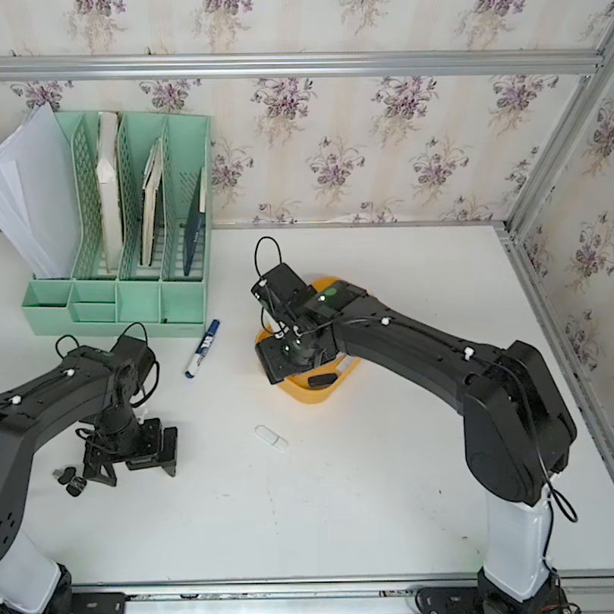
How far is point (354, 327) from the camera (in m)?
0.62
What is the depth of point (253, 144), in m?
1.12
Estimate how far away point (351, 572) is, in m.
0.79
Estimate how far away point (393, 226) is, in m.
1.27
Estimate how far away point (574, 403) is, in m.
0.98
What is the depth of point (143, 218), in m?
1.05
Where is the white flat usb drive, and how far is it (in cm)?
(332, 438), 92.3 cm
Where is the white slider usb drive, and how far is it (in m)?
(228, 497), 0.859 m
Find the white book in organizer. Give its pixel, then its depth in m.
(109, 165), 0.945 m
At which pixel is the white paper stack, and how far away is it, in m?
(29, 185), 0.971 m
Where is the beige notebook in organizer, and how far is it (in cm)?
(154, 168), 103.0 cm
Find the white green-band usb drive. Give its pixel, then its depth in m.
(278, 421), 0.930 m
